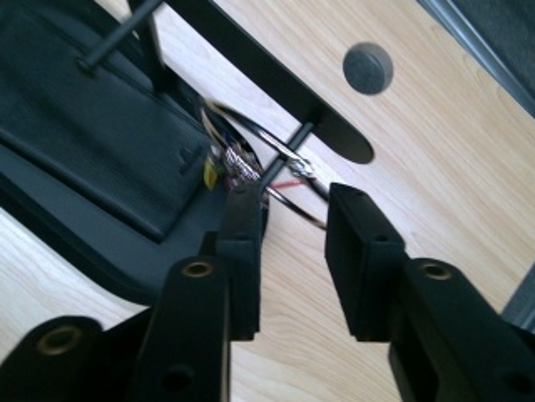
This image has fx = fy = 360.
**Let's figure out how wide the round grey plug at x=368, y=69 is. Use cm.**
Around 4.7 centimetres across.

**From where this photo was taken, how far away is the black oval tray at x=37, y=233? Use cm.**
Depth: 28.0 centimetres.

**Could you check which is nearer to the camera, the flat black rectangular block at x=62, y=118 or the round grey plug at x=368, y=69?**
The flat black rectangular block is closer to the camera.

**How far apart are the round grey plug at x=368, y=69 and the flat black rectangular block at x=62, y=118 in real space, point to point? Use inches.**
About 10.5 inches.

